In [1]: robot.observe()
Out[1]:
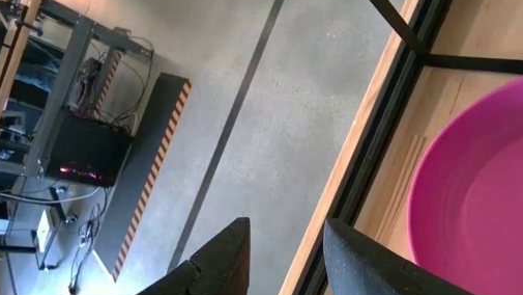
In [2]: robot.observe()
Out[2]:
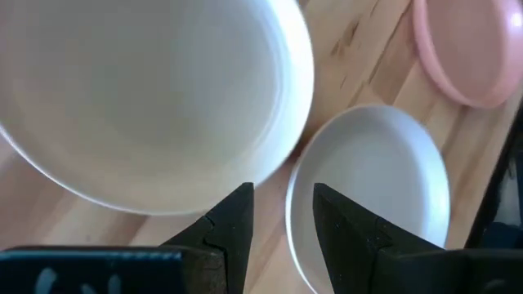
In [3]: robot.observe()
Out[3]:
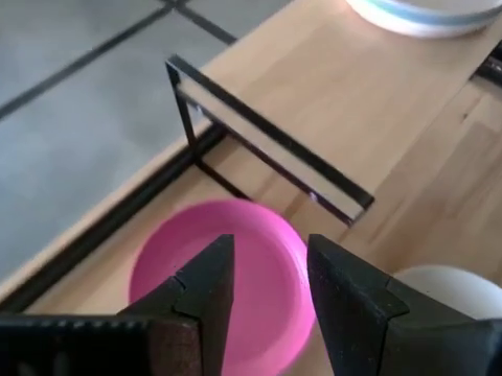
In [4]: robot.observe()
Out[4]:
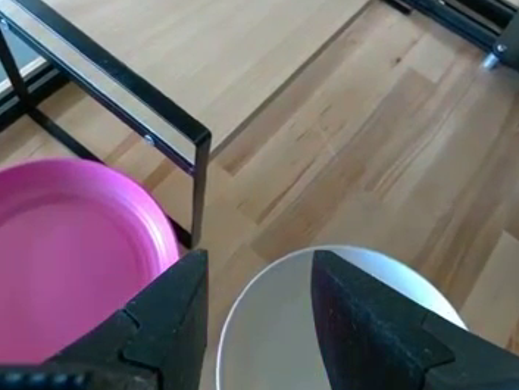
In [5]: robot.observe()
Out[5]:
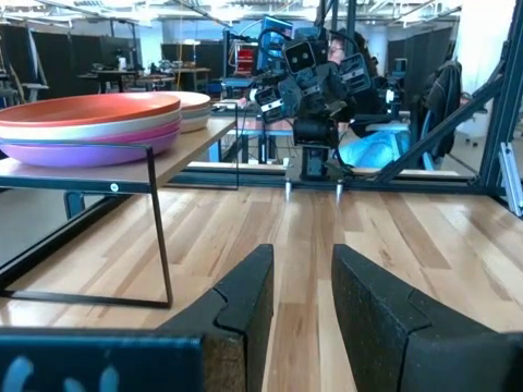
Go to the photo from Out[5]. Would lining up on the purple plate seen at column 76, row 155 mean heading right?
no
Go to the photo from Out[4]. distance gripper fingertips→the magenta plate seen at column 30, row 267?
31.3cm
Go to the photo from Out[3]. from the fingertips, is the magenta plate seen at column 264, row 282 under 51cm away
yes
